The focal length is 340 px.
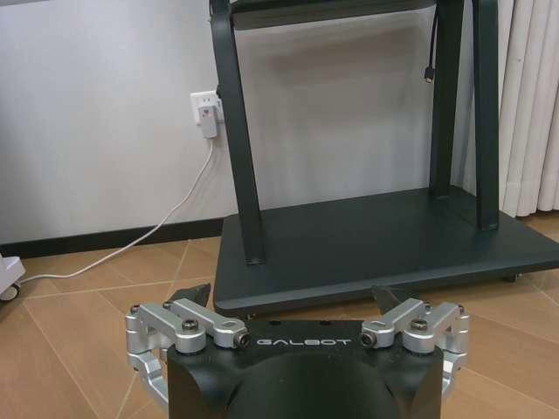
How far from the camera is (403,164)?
103.1 centimetres

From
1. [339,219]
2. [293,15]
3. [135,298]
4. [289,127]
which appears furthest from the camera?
[289,127]

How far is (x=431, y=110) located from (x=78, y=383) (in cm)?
106.6

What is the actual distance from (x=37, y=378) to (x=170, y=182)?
57.7 cm

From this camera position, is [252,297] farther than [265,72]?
No

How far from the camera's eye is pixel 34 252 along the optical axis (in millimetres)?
1093

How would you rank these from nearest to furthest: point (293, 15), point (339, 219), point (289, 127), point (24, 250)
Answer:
point (293, 15) → point (339, 219) → point (289, 127) → point (24, 250)

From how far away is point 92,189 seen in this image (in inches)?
40.53

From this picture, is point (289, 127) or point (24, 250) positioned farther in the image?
point (24, 250)

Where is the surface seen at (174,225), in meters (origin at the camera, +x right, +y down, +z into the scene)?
(-0.317, 0.042, 1.075)

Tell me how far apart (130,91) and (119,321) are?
23.55 inches

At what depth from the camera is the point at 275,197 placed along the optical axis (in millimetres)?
1054

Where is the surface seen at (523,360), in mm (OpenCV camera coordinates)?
(401, 241, 548)

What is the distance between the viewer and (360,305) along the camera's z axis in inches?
28.17

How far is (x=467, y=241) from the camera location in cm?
73.2

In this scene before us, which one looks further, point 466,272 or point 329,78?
point 329,78

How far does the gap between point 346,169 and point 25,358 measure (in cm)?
90.1

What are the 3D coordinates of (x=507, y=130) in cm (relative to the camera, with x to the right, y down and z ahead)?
(57.9, -20.4, 84.7)

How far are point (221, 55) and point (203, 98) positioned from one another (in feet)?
0.968

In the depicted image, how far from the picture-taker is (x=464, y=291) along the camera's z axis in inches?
28.16

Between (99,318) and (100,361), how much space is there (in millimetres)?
149

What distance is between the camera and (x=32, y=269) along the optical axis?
1.026 meters

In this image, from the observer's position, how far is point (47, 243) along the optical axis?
1085mm
